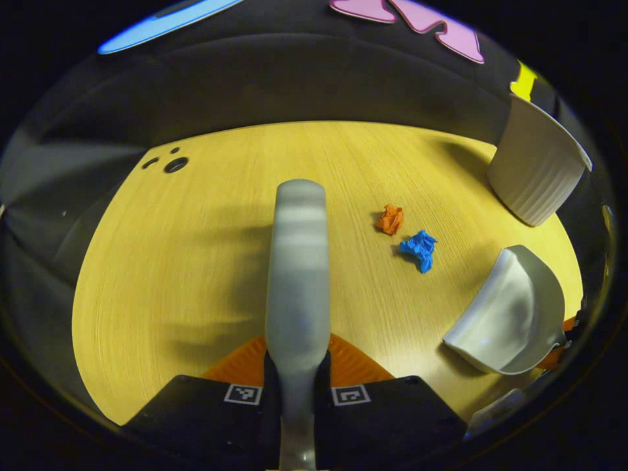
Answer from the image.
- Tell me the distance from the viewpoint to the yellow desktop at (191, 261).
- 20.7 centimeters
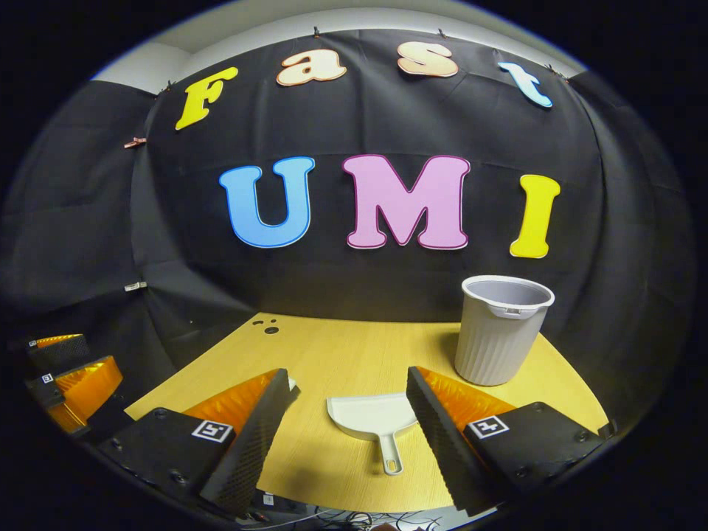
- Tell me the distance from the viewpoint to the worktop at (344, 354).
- 63.8 centimeters
